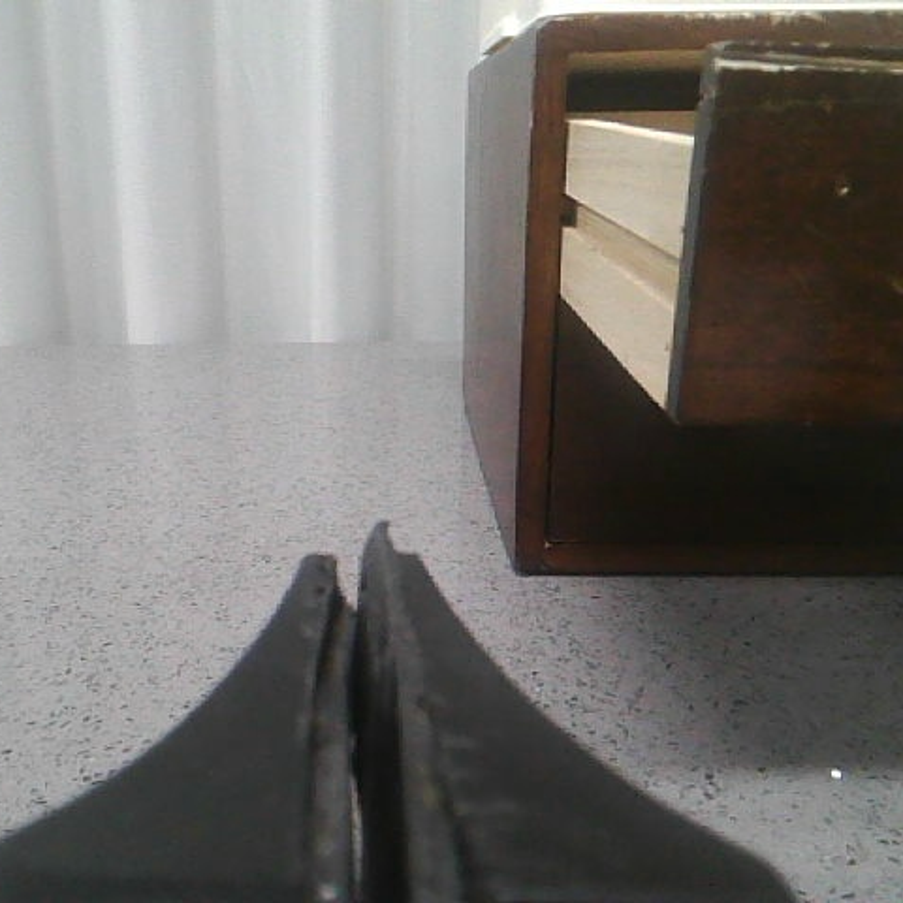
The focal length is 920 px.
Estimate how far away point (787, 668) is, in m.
0.307
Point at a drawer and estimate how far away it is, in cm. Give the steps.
Location: (762, 239)
Edges: (761, 44), (761, 422)
Span in pixels = 422 − 44 = 378 px
Physical span ≈ 7.8 cm
Depth = focal length × physical span / span in pixels = 920 × 7.8 / 378 = 19.0 cm
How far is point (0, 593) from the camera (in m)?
0.370
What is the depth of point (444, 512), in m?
0.436
